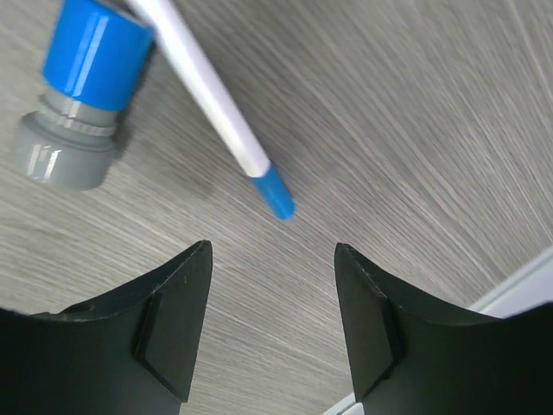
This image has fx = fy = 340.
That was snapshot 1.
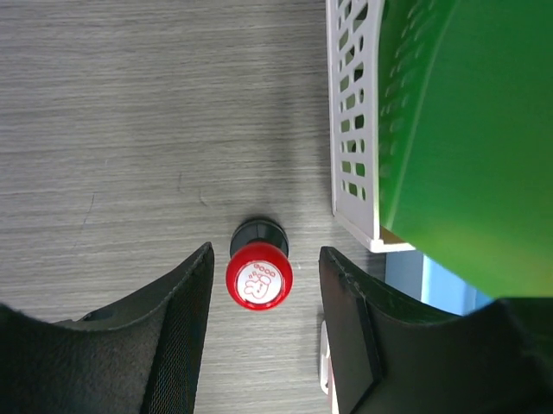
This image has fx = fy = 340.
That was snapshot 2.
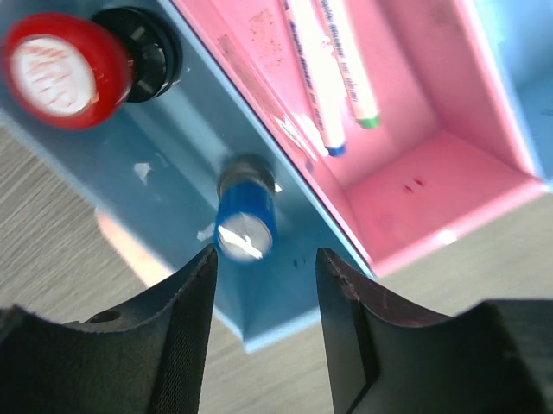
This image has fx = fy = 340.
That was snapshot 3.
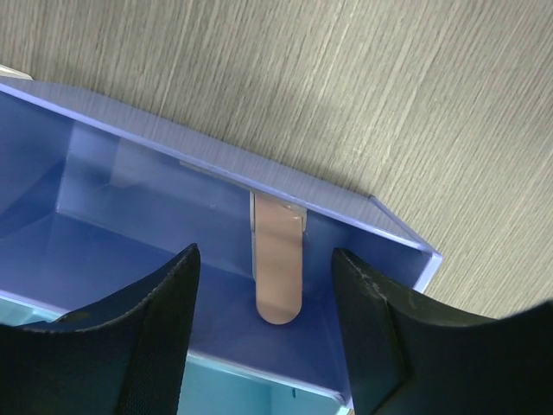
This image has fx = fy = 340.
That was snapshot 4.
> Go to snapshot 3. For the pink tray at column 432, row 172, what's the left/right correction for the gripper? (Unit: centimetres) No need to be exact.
8cm right or so.
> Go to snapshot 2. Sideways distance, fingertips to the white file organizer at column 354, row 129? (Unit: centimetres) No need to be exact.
I'd say 5cm right.
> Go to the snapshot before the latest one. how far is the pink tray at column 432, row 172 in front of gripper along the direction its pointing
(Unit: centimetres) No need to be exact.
About 4cm along the axis.
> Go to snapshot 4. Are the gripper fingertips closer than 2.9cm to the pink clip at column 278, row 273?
Yes
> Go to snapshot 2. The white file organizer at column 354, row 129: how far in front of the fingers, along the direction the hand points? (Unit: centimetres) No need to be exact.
7cm more.
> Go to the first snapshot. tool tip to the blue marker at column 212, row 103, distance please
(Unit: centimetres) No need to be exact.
Something like 7cm.
